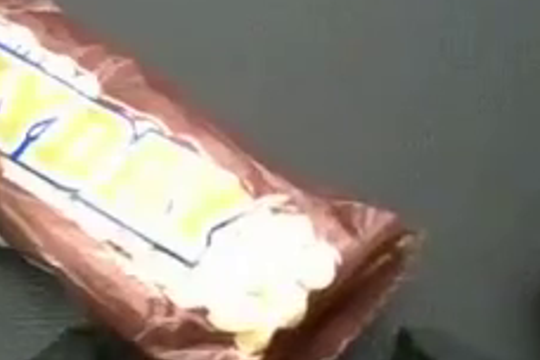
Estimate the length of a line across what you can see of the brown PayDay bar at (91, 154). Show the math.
True span ≈ 2.6 cm
Endpoints: (22, 254), (147, 76)
Apparent span = sqrt((147 - 22)^2 + (254 - 76)^2) = 218 px
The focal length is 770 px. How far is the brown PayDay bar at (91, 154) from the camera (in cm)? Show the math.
Distance = focal length * true span / apparent span = 770 * 2.6 / 218 = 9.2 cm
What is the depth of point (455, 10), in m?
0.111
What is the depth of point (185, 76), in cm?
10.9
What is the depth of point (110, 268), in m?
0.087
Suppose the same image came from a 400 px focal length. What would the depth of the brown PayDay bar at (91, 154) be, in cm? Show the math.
Distance = focal length * true span / apparent span = 400 * 2.6 / 218 = 4.8 cm
